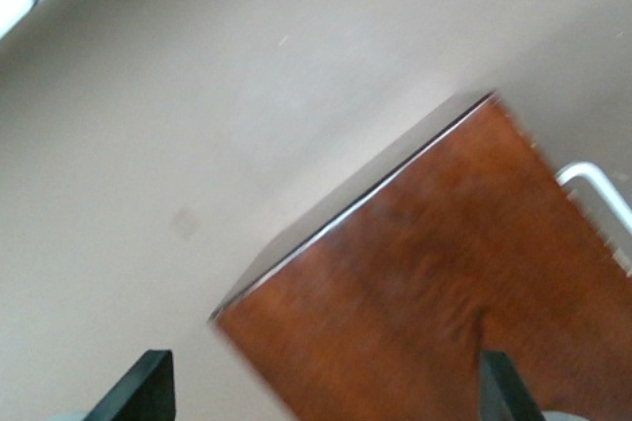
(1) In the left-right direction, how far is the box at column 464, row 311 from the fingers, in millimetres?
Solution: 83 mm right
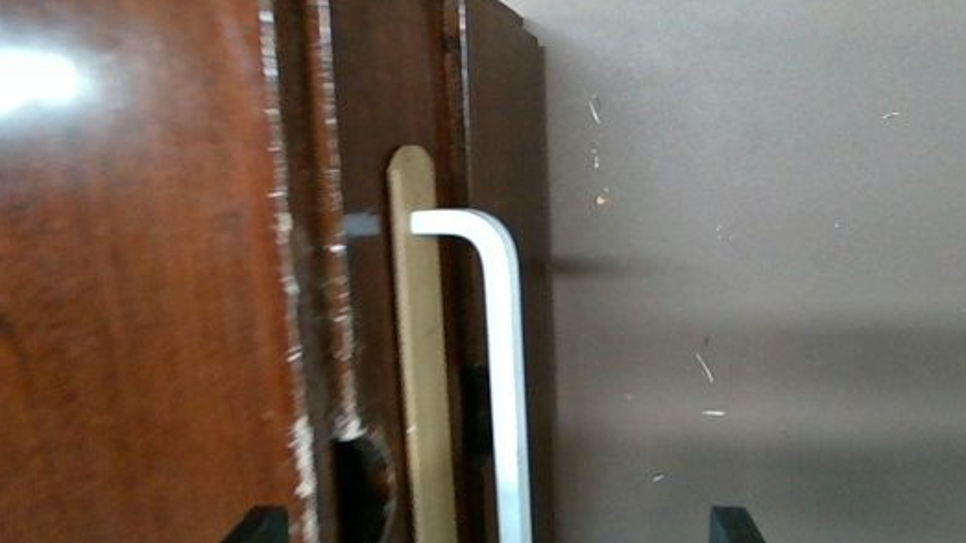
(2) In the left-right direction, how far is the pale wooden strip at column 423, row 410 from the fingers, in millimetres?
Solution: 27 mm left
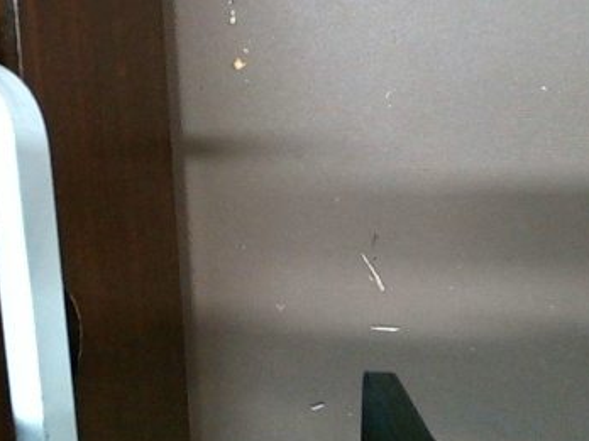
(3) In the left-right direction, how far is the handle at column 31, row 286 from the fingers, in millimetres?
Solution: 25 mm left
